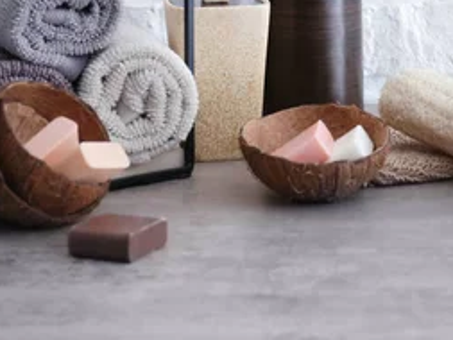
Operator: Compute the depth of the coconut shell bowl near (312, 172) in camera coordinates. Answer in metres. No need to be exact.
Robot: 1.5 m
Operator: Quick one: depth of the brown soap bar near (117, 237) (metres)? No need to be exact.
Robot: 1.4 m
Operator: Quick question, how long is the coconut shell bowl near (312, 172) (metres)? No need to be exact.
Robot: 0.1 m
